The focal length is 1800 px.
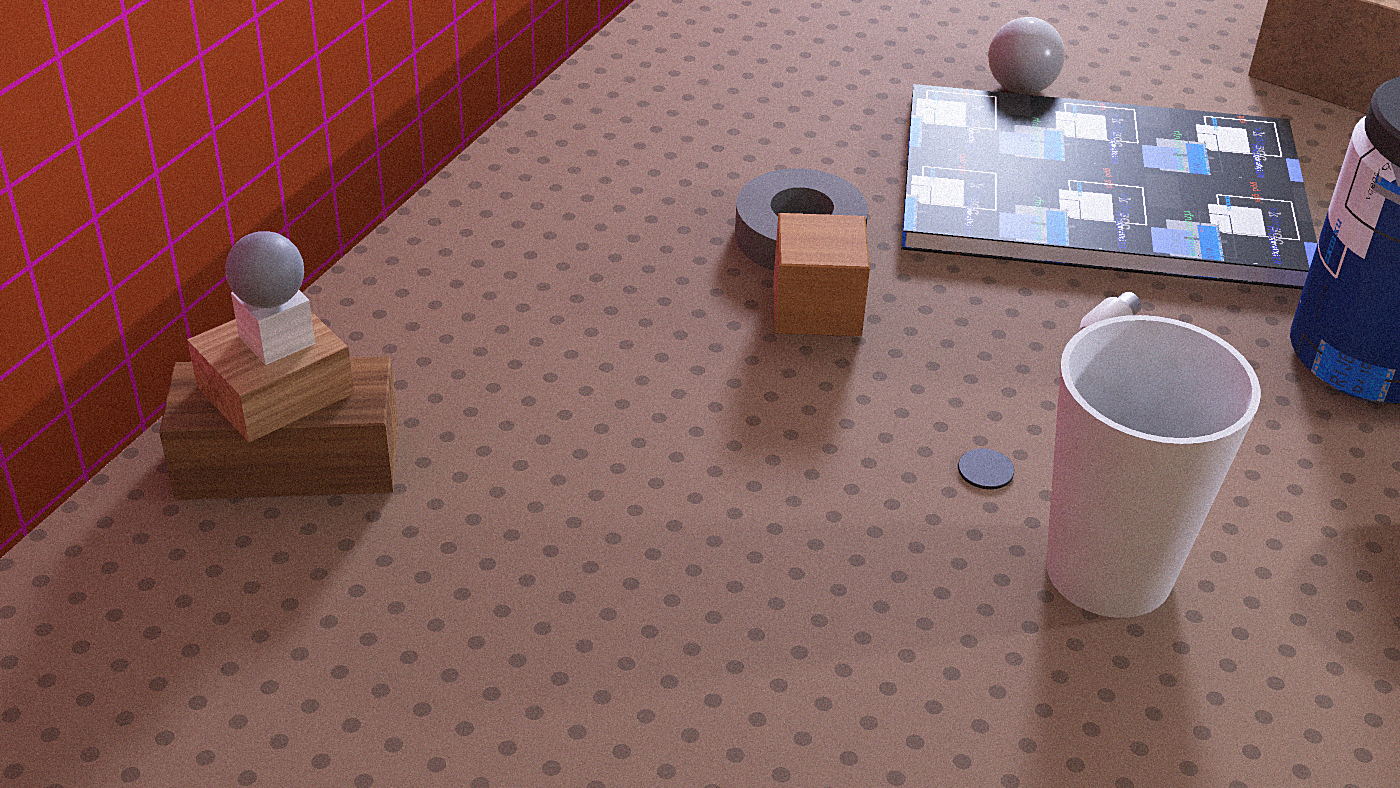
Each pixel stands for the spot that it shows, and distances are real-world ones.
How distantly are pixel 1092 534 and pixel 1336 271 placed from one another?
20.3cm

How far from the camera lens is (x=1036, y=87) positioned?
101.0 cm

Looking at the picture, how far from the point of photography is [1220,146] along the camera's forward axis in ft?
3.184

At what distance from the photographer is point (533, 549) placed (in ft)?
2.445

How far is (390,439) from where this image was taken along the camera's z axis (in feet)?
2.497

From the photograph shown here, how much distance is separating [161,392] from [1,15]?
9.58 inches

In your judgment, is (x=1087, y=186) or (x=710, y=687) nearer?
(x=710, y=687)

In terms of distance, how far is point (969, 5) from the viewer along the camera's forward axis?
1103mm

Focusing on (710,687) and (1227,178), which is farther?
(1227,178)

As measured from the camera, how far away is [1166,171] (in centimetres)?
95.0

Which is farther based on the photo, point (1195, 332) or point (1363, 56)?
point (1363, 56)

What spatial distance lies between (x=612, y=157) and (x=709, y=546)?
11.51 inches

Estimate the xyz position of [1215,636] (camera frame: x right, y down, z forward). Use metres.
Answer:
(0.207, 0.097, 0.721)

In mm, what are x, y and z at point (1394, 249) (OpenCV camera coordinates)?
(299, -62, 775)

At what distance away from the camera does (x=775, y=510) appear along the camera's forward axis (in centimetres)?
76.7

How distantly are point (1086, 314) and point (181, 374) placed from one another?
425 mm

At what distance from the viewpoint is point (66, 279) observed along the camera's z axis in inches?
33.07
